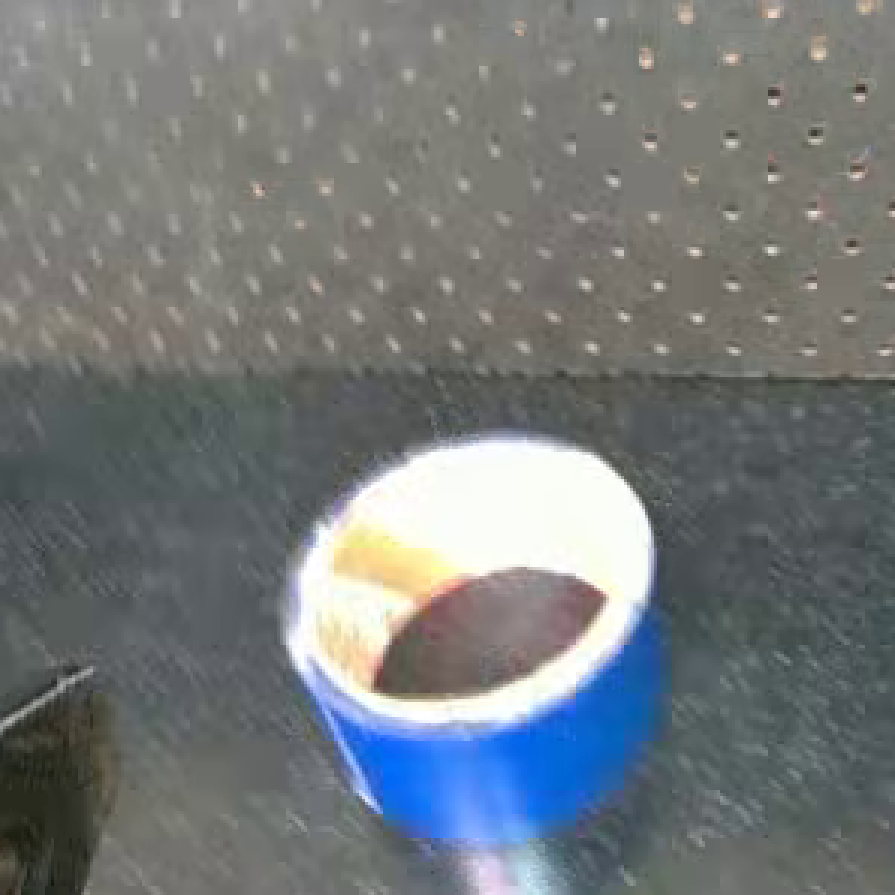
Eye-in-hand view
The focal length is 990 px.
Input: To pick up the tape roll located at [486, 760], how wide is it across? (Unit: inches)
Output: 3 inches
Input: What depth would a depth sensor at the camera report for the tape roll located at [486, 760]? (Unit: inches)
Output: 8 inches
